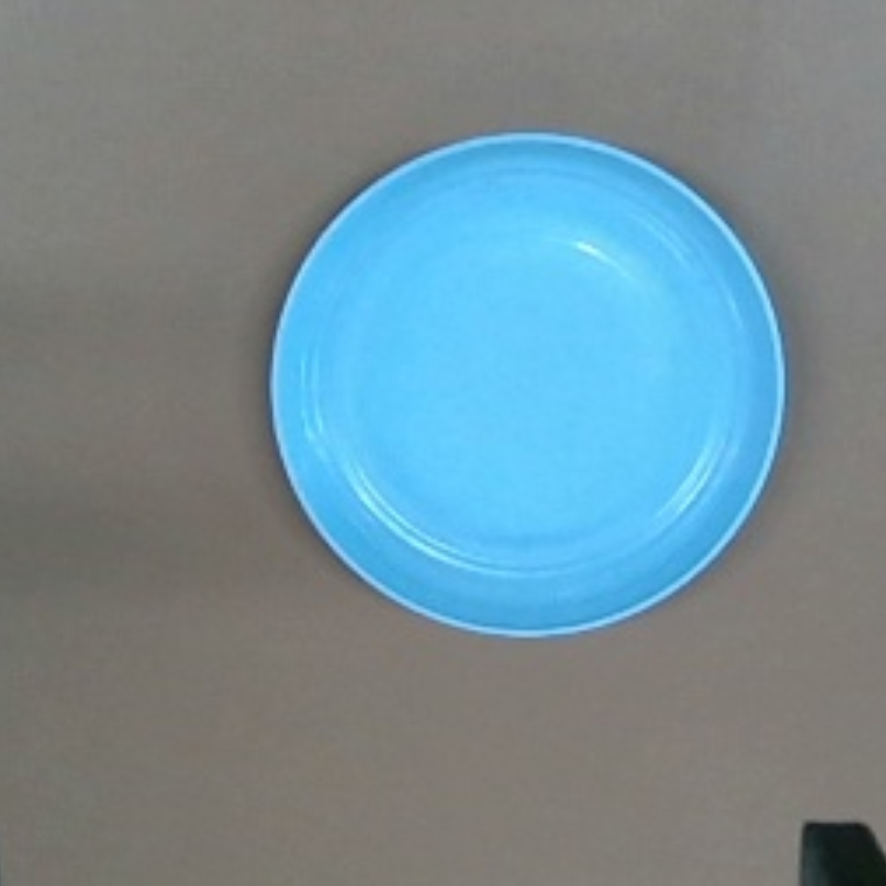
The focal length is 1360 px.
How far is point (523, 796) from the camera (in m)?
0.586
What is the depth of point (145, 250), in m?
0.540
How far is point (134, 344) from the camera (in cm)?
54.7
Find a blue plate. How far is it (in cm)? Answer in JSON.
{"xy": [527, 351], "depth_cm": 54.3}
